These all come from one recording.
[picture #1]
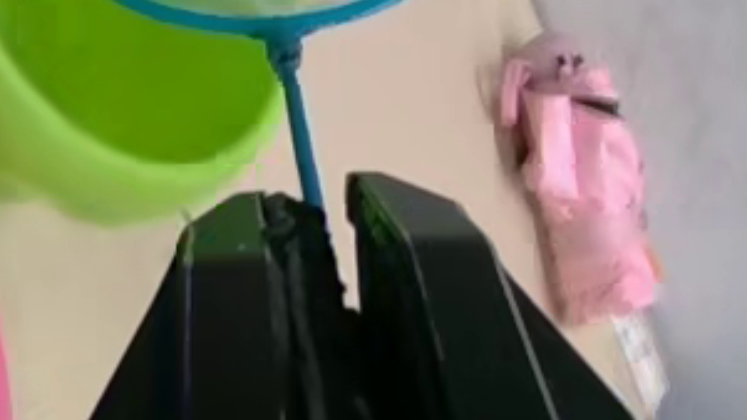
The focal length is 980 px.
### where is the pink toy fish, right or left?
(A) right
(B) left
A

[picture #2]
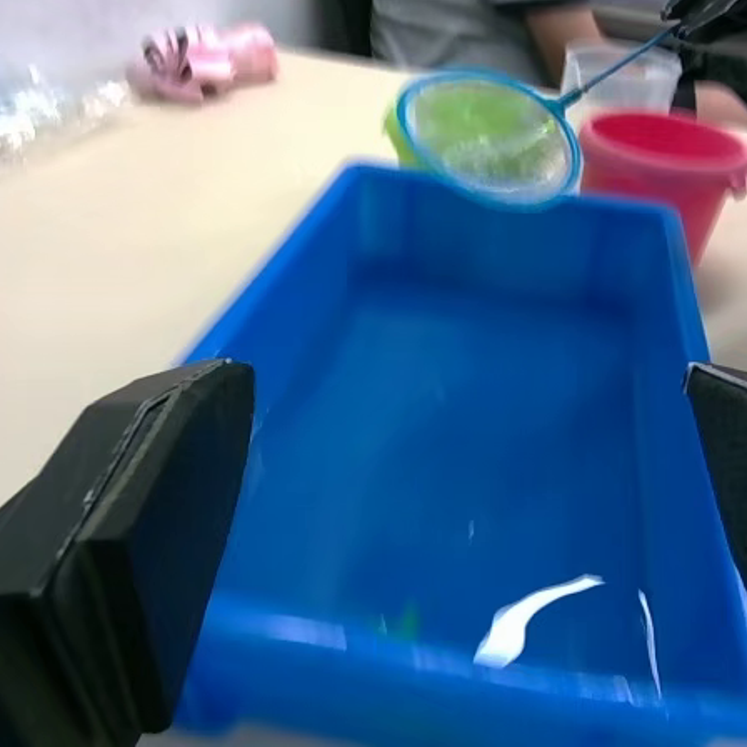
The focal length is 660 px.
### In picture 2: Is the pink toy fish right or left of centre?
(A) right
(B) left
B

